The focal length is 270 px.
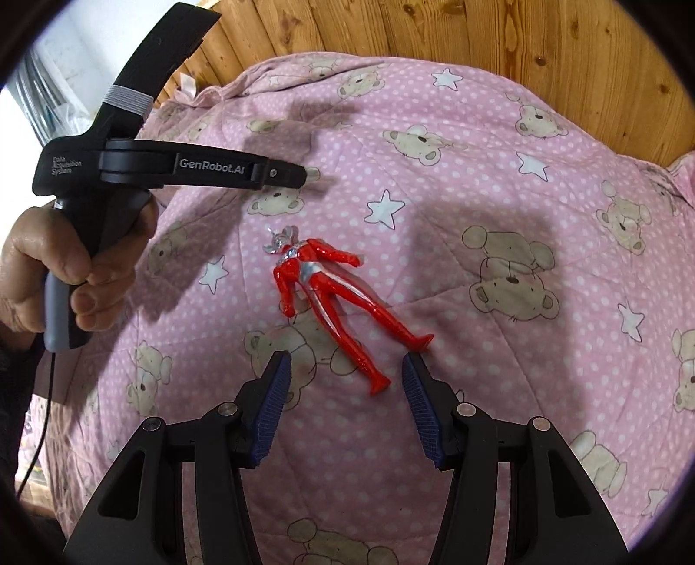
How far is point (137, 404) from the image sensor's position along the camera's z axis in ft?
0.478

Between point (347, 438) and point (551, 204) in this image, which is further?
point (551, 204)

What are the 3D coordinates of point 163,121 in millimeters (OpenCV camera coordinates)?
(-418, -384, 422)

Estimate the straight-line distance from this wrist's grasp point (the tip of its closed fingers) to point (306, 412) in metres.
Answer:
0.033

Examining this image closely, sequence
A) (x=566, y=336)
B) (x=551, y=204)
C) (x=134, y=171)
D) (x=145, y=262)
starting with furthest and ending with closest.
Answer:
1. (x=145, y=262)
2. (x=551, y=204)
3. (x=566, y=336)
4. (x=134, y=171)

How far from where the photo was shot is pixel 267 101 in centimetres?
28.8

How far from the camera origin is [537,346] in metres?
0.105

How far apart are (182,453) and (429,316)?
0.121 m

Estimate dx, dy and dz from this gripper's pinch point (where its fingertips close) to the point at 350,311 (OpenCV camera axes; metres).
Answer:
(0.002, -0.024, 0.012)

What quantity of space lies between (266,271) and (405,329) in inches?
3.76

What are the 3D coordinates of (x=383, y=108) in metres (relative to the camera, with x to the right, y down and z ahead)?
(0.037, -0.169, 0.209)

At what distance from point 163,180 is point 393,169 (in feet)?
0.491

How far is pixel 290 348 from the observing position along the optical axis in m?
0.140

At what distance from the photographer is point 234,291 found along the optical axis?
16.8 centimetres

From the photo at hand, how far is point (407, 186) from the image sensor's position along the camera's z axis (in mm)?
169

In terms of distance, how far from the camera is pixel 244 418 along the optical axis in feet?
0.240

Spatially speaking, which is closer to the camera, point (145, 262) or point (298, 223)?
point (298, 223)

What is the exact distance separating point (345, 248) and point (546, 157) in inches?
7.07

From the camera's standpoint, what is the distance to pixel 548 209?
0.133 m

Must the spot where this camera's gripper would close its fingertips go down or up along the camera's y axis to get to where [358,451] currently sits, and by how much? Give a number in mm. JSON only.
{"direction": "down", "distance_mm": 39}

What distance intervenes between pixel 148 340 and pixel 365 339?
173 millimetres

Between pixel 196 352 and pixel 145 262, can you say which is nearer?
pixel 196 352

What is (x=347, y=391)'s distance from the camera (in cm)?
12.2

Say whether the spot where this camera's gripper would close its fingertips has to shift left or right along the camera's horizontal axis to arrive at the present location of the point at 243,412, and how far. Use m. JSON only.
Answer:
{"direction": "left", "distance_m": 0.034}

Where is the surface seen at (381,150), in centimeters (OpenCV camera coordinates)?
(3.0, -10.9, 19.0)

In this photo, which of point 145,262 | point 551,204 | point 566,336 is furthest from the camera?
point 145,262

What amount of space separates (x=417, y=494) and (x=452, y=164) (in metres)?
0.202
